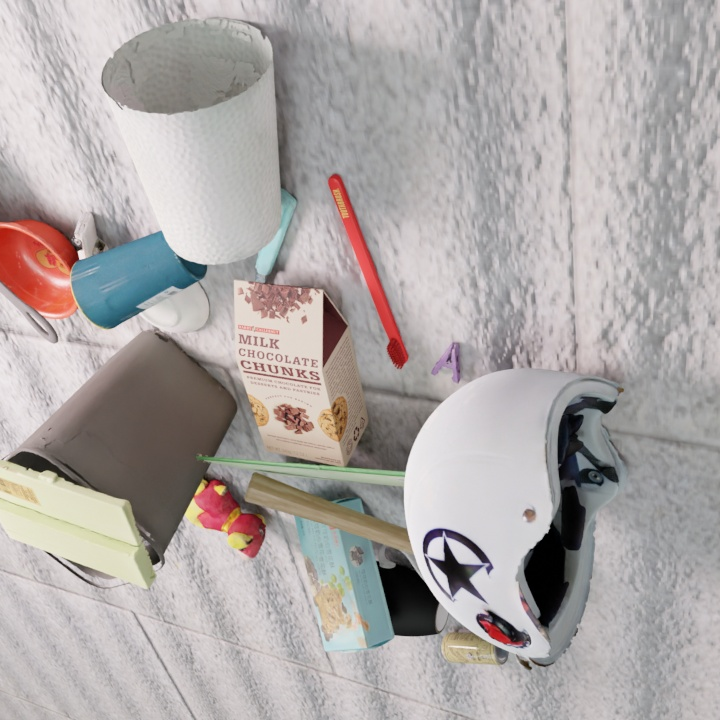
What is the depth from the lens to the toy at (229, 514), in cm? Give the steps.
Edges: (194, 494), (265, 537)
True span across the line of sight ≈ 10.9 cm
Apparent span = √((265 - 194)² + (537 - 494)²) = 83 px
Focal length ≈ 920 px
Distance = focal length · true span / apparent span = 920 · 10.9 / 83 = 120.8 cm
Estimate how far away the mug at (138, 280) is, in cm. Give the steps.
Edges: (93, 323), (204, 265)
True span across the line of sight ≈ 12.5 cm
Apparent span = √((204 - 93)² + (323 - 265)²) = 125 px
Distance = focal length · true span / apparent span = 920 · 12.5 / 125 = 92.0 cm
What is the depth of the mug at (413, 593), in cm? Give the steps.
Edges: (387, 546), (410, 636)
True span across the line of sight ≈ 11.4 cm
Apparent span = √((410 - 387)² + (636 - 546)²) = 93 px
Distance = focal length · true span / apparent span = 920 · 11.4 / 93 = 112.8 cm
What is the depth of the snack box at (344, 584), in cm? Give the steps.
Edges: (322, 523), (352, 651)
True span across the line of sight ≈ 15.7 cm
Apparent span = √((352 - 322)² + (651 - 523)²) = 131 px
Distance = focal length · true span / apparent span = 920 · 15.7 / 131 = 110.3 cm
